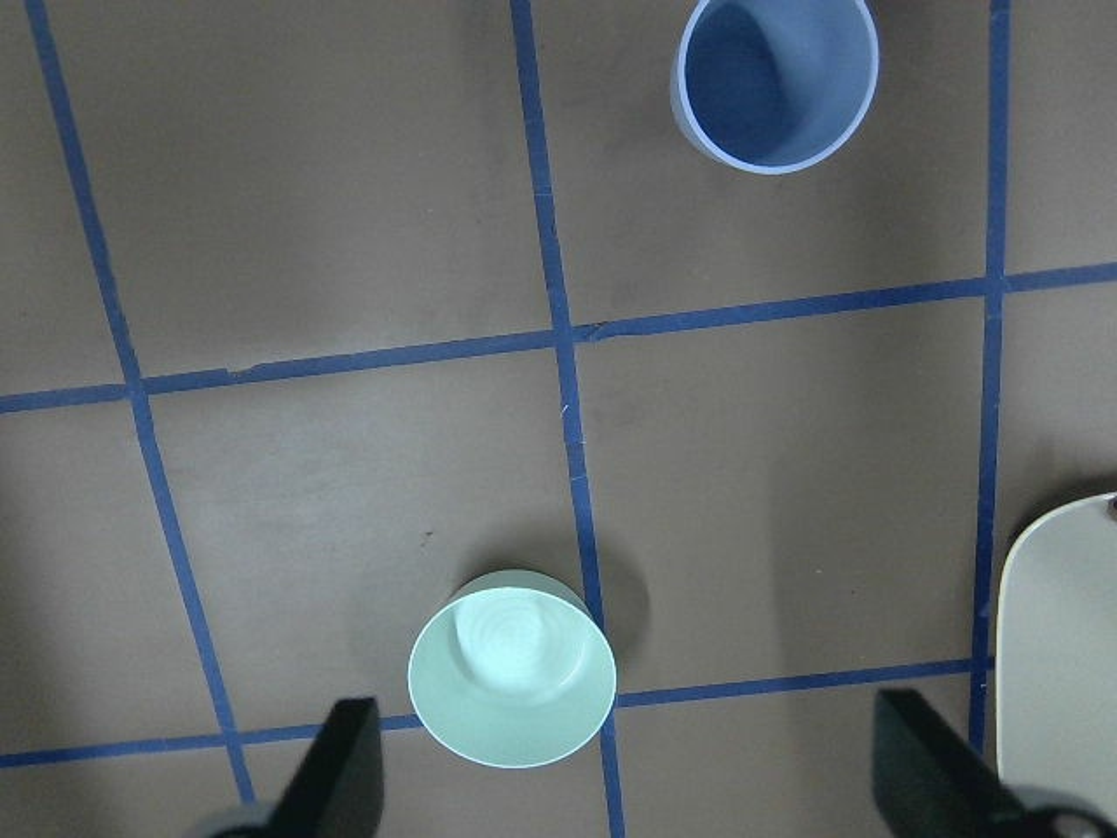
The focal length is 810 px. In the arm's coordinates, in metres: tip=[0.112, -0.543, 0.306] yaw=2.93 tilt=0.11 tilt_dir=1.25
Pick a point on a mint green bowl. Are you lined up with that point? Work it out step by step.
Mint green bowl: pixel (513, 667)
Spot straight below the gripper: (590, 401)
Gap right in the picture ≈ -0.051 m
Gap up in the picture ≈ -0.171 m
Picture right, in the arm's axes = (cos(yaw), sin(yaw)) = (cos(2.93), sin(2.93)) = (-0.978, 0.210)
Picture up, in the arm's axes = (-sin(yaw), cos(yaw)) = (-0.210, -0.978)
Move = gap right × picture right + gap up × picture up = -0.051 × (-0.978, 0.210) + (-0.171) × (-0.210, -0.978) = (0.086, 0.157) m
New position = tip + move = (0.112, -0.543) + (0.086, 0.157) = (0.198, -0.386) m
Length of the move = √(0.086² + 0.157²) = 0.179 m
Lined up (within 0.02 m)? 0.179 ≥ 0.02, so no
